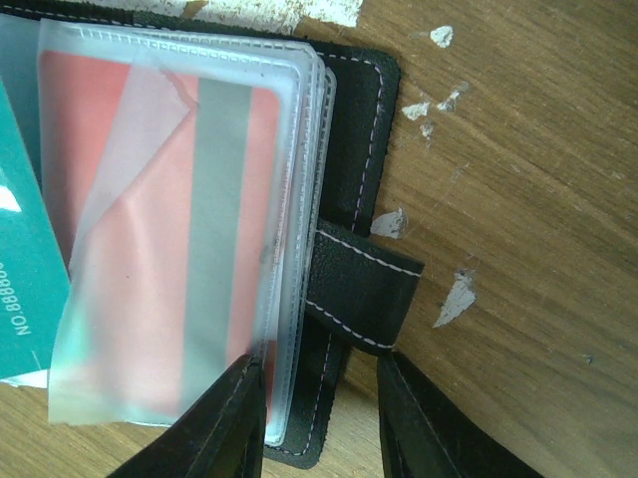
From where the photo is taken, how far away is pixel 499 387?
0.094m

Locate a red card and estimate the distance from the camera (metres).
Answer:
[159,229], 0.085 metres

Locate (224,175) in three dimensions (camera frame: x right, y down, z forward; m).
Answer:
(-0.020, -0.013, 0.080)

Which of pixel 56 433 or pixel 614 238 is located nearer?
pixel 614 238

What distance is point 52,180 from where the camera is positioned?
90 mm

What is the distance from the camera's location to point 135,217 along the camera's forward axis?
0.282 ft

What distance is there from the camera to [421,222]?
9.0cm

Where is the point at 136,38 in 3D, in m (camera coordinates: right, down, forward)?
(-0.038, -0.042, 0.079)

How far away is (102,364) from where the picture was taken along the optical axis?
0.096 m

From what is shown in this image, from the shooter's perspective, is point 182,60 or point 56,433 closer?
point 182,60

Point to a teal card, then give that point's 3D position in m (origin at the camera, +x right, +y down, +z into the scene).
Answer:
(20, 259), at (-0.068, 0.004, 0.087)

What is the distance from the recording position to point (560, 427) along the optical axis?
9.3 centimetres

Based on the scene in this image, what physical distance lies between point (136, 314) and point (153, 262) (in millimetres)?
14

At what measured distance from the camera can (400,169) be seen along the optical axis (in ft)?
0.291

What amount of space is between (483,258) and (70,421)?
11.4 cm

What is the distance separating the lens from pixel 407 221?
90mm

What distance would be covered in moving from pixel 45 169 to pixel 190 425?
0.227ft

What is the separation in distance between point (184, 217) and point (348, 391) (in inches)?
2.35
